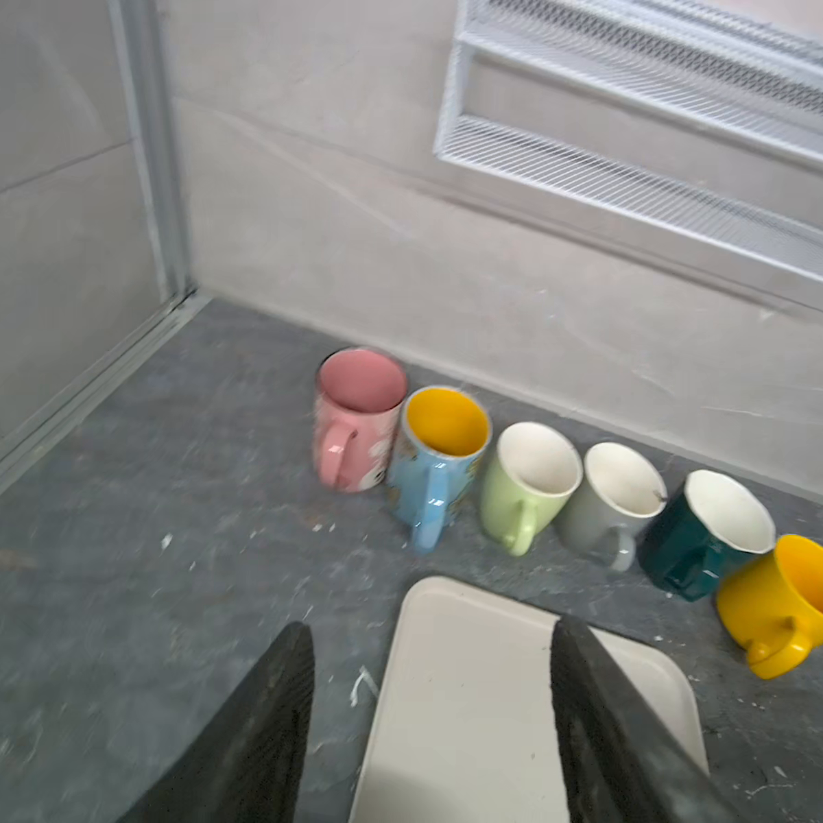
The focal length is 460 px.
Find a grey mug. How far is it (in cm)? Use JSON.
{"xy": [618, 498], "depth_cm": 45.9}
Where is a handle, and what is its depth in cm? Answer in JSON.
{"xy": [431, 521], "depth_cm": 38.4}
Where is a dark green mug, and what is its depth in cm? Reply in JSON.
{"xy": [719, 541], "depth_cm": 41.0}
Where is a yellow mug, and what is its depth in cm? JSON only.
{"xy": [792, 601], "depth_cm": 40.8}
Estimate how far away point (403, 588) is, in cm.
42.8
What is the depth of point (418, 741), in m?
0.347
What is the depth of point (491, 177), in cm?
52.2
